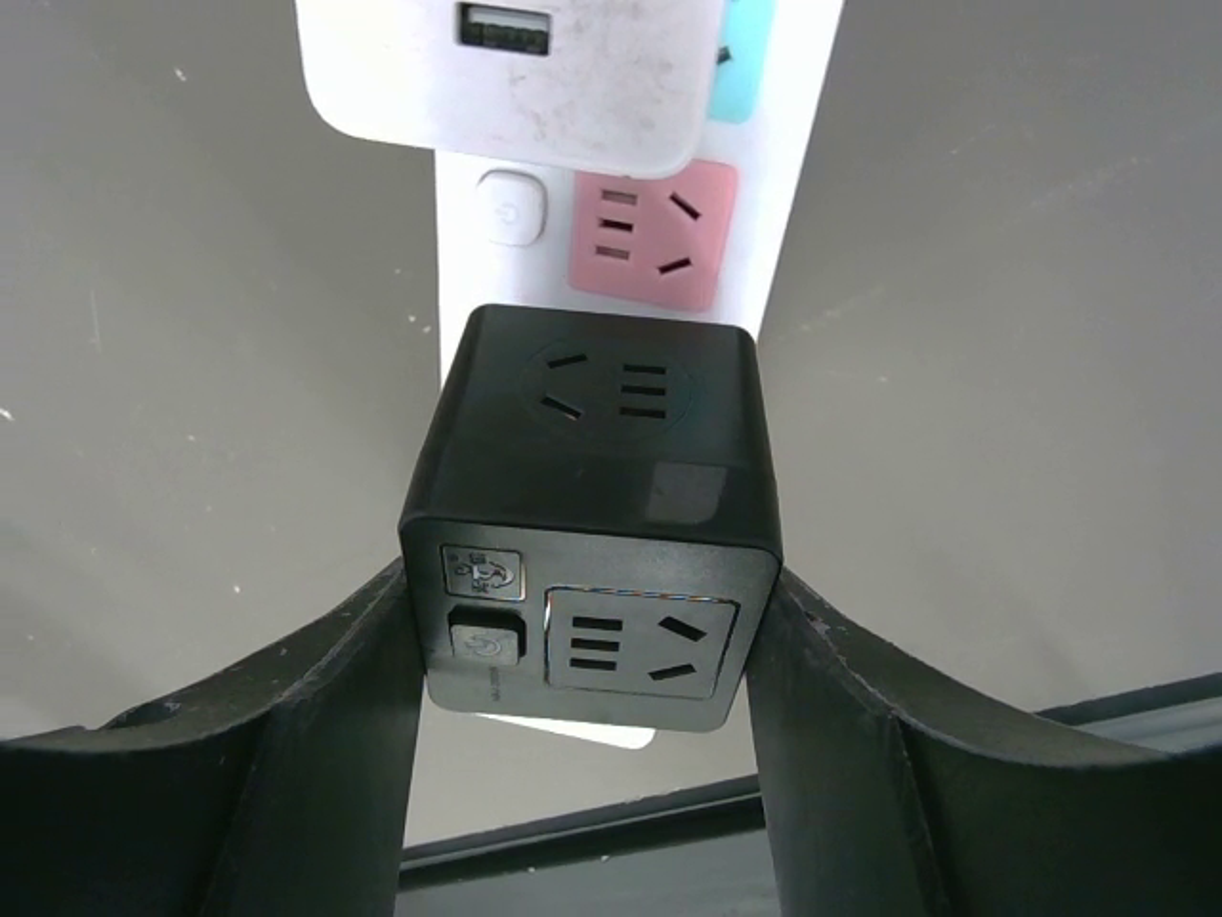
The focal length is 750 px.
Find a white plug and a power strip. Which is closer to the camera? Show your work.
White plug: pixel (575, 85), depth ≈ 9.6 cm
Power strip: pixel (506, 228), depth ≈ 17.0 cm
Depths: 9.6 < 17.0
Closer: white plug
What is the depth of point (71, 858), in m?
0.050
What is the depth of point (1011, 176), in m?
0.172
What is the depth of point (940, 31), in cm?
15.7
